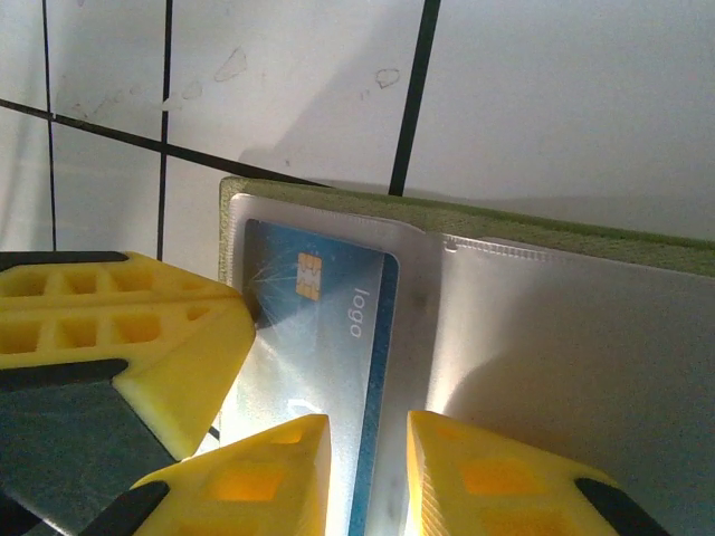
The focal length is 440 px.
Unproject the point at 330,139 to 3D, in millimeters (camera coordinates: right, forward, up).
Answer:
(-7, 115, 35)

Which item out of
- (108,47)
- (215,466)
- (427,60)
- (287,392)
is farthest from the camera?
(108,47)

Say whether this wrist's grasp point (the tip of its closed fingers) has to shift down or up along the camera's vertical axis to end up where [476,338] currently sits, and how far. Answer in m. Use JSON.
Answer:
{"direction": "up", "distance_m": 0.021}

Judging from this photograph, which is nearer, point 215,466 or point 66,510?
point 215,466

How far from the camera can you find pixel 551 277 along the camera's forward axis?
0.265 ft

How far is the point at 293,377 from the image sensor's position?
0.399ft

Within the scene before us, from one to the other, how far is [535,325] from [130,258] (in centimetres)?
10.9

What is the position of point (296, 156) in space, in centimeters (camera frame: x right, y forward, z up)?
(-1.7, 12.3, 3.2)

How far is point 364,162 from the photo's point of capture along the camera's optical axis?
0.11m

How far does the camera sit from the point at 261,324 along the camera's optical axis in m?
0.13

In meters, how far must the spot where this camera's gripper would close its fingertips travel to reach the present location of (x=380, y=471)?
0.02

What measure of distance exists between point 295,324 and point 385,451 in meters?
0.04

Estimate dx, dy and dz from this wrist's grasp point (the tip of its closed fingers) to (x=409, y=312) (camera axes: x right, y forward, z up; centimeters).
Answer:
(0.9, 0.3, 2.6)

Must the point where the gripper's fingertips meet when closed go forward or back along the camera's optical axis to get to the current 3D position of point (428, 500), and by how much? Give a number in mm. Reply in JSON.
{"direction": "back", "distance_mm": 26}

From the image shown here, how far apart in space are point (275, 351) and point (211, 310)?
2.3 cm

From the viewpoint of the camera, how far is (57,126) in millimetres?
209

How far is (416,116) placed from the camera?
10.0cm

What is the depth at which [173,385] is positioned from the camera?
99mm

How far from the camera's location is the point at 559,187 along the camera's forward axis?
0.08m

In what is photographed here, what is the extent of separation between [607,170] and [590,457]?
53mm

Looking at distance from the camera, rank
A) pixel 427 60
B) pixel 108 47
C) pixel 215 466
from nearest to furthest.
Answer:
1. pixel 215 466
2. pixel 427 60
3. pixel 108 47

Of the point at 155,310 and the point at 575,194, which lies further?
the point at 155,310

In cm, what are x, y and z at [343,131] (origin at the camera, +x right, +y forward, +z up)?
(-0.3, 11.2, 3.6)

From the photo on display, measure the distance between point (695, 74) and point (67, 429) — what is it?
0.13 m

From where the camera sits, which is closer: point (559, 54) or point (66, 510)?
point (559, 54)

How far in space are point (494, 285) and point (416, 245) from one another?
19mm

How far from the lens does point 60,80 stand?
200 millimetres
